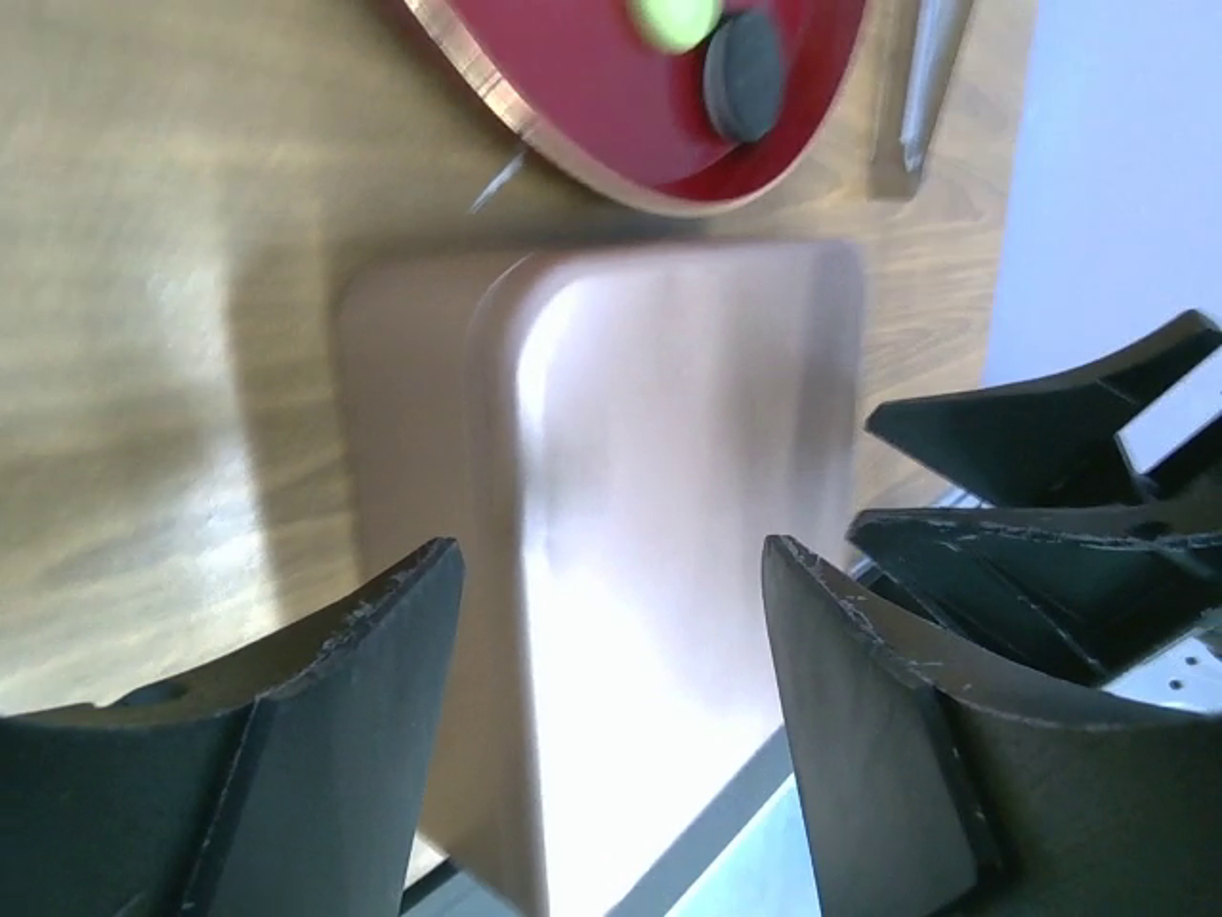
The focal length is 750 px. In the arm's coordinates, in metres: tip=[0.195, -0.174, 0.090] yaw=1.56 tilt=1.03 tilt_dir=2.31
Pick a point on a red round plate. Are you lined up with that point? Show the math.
Red round plate: at (566, 71)
Spot straight below the gripper: (527, 528)
Gap right in the image ≈ 0.074 m
Gap up in the image ≈ 0.114 m
Image right, in the arm's axes = (cos(yaw), sin(yaw)) = (cos(1.56), sin(1.56)) = (0.011, 1.000)
Image up, in the arm's axes = (-sin(yaw), cos(yaw)) = (-1.000, 0.011)
Move = gap right × image right + gap up × image up = 0.074 × (0.011, 1.000) + 0.114 × (-1.000, 0.011) = (-0.113, 0.075) m
Target = tip + move = (0.195, -0.174) + (-0.113, 0.075) = (0.082, -0.099) m
Distance to move = √((-0.113)² + 0.075²) = 0.136 m
Lined up (within 0.02 m)? 0.136 ≥ 0.02, so no
